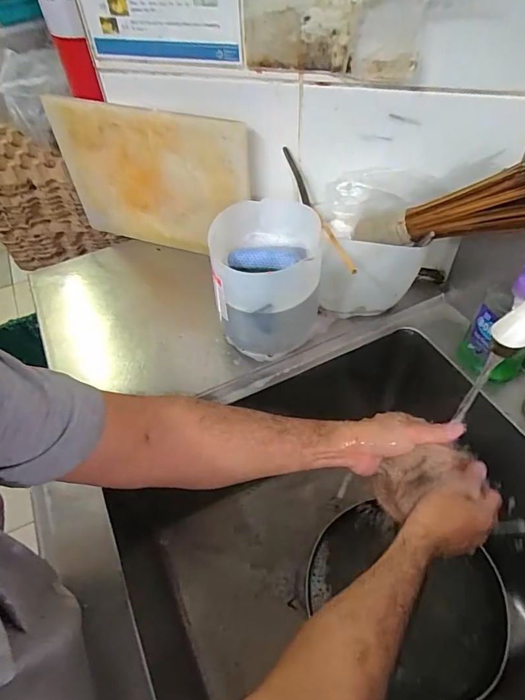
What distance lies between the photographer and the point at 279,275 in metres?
0.517

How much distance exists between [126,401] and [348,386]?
572 mm

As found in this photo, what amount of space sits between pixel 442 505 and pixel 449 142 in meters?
0.472

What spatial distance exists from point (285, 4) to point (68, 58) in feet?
1.409

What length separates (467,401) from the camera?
0.432 meters

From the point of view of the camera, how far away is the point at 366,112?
58.2cm

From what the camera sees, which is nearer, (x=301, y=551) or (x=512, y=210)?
(x=512, y=210)

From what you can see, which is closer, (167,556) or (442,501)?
(442,501)

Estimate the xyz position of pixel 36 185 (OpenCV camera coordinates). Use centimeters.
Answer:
(-45.7, -33.3, 87.6)

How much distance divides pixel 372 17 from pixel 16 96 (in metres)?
0.706

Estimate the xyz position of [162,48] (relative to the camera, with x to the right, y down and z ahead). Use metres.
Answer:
(-0.135, -0.408, 0.586)

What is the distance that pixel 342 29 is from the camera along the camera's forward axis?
1.681ft

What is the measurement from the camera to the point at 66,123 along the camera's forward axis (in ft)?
2.282

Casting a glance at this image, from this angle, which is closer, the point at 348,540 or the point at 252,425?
the point at 252,425

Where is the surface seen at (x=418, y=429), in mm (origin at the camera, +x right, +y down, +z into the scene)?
(169, 87, 468)

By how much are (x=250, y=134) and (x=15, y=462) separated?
547mm

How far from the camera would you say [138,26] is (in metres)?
0.573

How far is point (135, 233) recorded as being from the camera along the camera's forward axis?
846 millimetres

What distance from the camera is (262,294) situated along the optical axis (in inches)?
21.30

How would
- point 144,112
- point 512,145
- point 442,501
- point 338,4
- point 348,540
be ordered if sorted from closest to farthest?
point 442,501 → point 338,4 → point 512,145 → point 144,112 → point 348,540

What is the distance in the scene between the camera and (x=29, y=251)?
100.5 cm

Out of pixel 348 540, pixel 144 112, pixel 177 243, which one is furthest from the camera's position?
pixel 177 243

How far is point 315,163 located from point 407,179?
144mm
